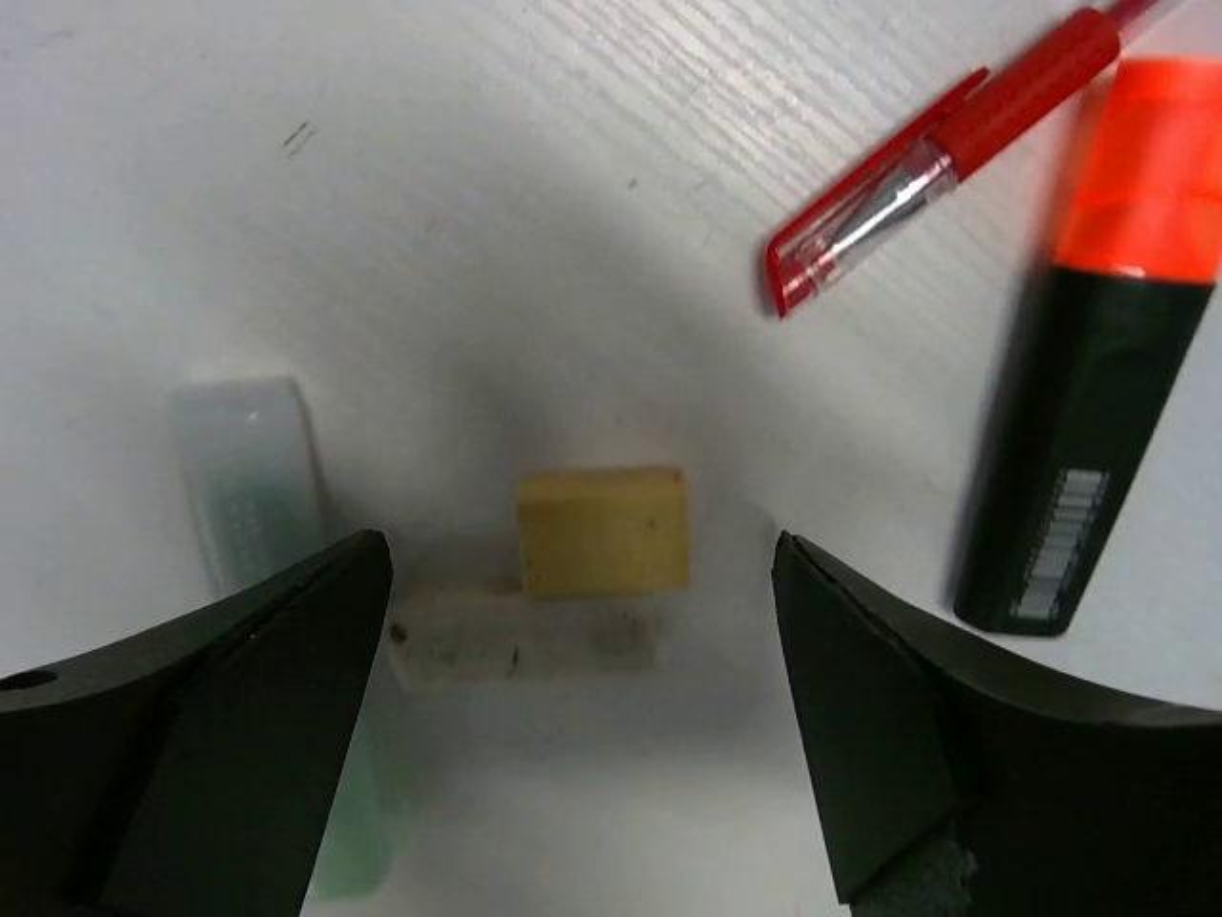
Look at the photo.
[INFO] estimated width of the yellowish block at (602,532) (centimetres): 3.2
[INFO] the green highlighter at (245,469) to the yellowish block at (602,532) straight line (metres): 0.069
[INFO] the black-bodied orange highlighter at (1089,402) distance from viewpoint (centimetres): 13.1
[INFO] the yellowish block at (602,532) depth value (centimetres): 14.2
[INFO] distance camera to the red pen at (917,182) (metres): 0.124
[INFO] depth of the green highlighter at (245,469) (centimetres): 14.1
